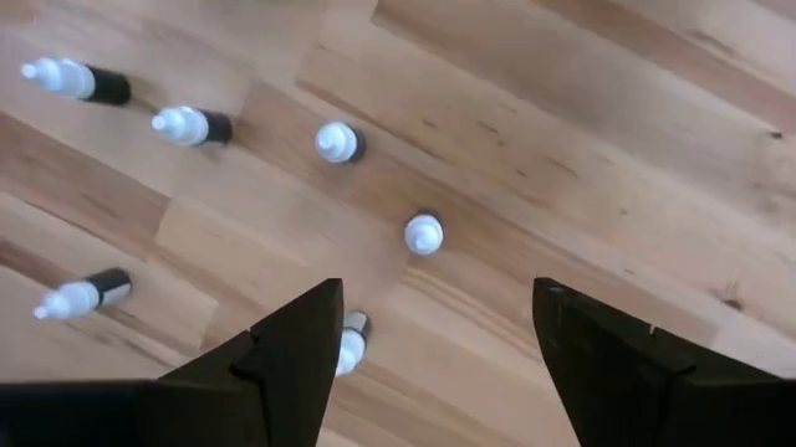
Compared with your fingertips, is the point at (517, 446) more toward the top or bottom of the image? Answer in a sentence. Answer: The point at (517, 446) is nearer the bottom of the image than the fingertips.
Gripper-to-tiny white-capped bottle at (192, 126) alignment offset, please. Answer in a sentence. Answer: Shift 4.3 inches left and 1.3 inches up.
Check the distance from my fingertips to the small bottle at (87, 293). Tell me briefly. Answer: 8.1 inches, roughly.
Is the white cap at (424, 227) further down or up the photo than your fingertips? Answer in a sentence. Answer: The white cap at (424, 227) is further up in the photo.
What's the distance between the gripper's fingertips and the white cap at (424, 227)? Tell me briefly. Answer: About 3.0 inches from the white cap at (424, 227).
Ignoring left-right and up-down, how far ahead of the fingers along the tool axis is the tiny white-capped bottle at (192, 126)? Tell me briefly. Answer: About 3.7 inches, forward only.
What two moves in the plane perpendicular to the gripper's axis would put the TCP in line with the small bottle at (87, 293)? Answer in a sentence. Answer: It's 7.0 inches left and 2.0 inches down.
